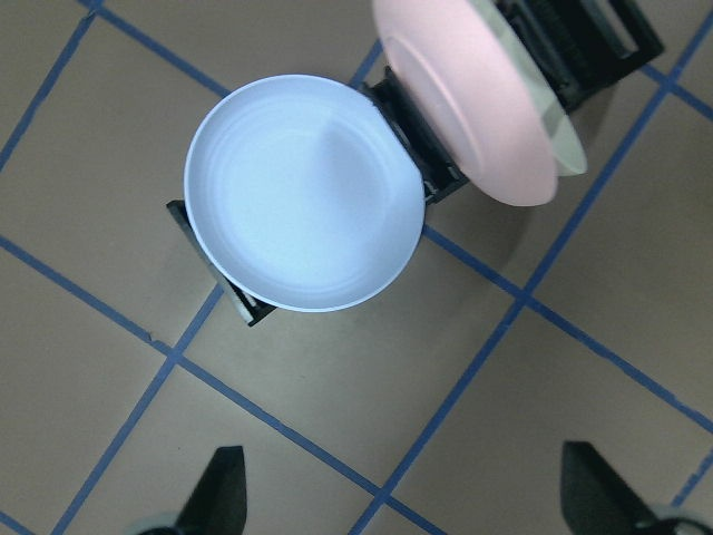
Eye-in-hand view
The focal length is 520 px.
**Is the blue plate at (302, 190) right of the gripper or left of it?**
left

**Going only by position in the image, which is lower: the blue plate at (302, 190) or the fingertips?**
the fingertips

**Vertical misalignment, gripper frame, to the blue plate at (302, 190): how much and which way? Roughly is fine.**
up 0.09 meters

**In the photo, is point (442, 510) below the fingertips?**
yes

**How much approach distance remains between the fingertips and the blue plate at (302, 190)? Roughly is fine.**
0.30 meters

